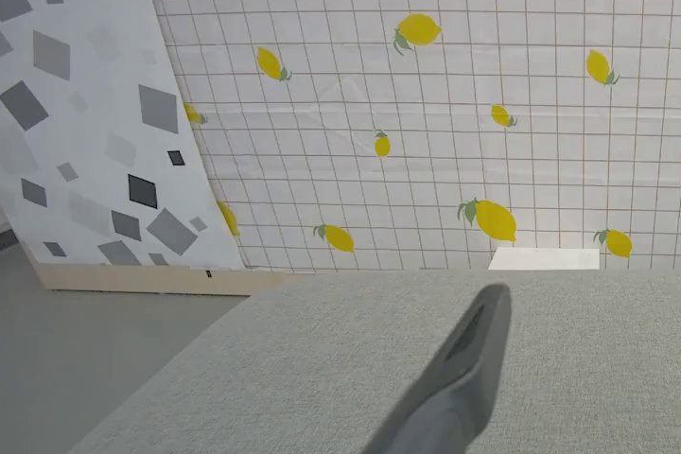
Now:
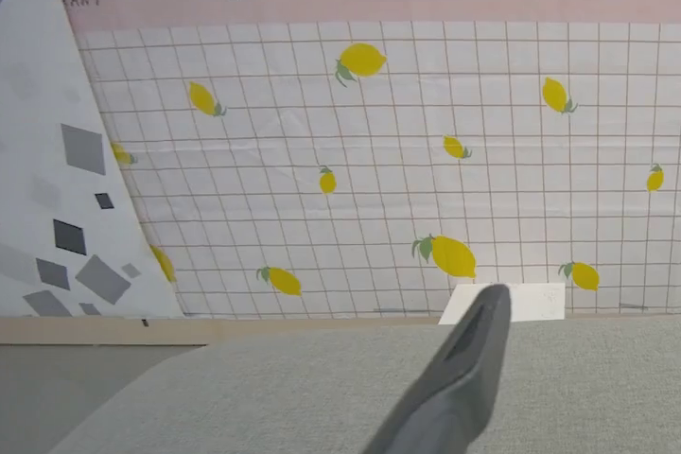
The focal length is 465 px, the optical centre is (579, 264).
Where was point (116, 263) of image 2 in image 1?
[185, 217]
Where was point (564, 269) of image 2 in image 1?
[599, 235]
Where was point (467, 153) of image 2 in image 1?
[513, 122]
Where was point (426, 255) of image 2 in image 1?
[470, 218]
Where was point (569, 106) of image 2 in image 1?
[612, 78]
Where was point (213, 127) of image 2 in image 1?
[278, 91]
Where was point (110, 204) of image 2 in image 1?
[181, 161]
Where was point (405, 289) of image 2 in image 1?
[449, 250]
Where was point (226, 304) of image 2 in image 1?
[284, 258]
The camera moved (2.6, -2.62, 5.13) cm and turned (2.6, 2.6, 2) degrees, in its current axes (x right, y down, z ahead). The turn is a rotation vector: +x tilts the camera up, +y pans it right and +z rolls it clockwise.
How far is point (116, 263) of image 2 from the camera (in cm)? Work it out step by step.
In image 1: (185, 217)
Lens distortion: too large to triangulate
Estimated depth: about 88.6 cm
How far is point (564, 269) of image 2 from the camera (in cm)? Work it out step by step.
In image 1: (599, 235)
Lens distortion: small
Corrected for the turn = (599, 235) rotated by (-2.6, -2.6, -2) degrees = (577, 256)
Disparity in x = 577 - 564 = 13 px
Pixels from centre = 577 - 579 = -2 px
Depth = (focal length * move right - pixels from centre * move ahead) / disparity = (465 * 2.6 - (-2) * 5.13) / 13 = (1209 - (-10.26)) / 13 = 1219.26 / 13 = 93.8 cm
